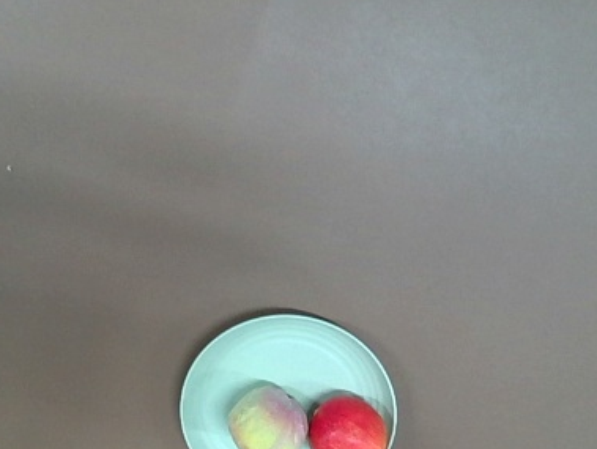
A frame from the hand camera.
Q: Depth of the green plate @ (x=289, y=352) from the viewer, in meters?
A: 0.626 meters
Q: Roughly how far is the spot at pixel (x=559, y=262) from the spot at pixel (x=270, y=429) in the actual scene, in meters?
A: 0.323 meters
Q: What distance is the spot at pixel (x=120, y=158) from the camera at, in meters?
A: 0.595 meters
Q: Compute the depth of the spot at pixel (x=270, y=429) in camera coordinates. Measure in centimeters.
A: 57.0 centimeters
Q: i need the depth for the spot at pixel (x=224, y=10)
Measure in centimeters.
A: 56.5 centimeters
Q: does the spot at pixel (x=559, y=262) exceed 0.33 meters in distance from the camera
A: Yes
